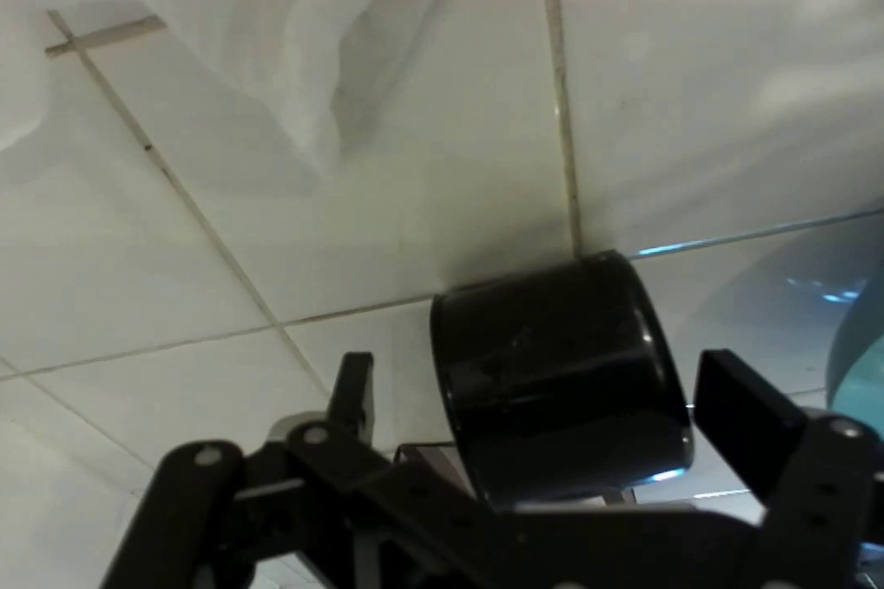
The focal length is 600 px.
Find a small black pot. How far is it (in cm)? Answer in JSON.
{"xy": [562, 392], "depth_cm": 15.3}
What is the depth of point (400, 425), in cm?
28.8
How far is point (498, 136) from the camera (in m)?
0.17
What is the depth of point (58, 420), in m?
0.28
